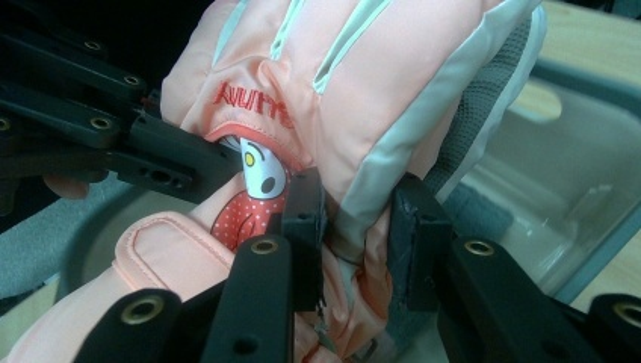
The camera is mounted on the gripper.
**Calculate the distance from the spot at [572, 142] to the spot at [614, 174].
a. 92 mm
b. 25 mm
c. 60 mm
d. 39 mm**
b

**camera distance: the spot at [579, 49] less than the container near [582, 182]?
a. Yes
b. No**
b

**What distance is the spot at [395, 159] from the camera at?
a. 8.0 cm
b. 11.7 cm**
a

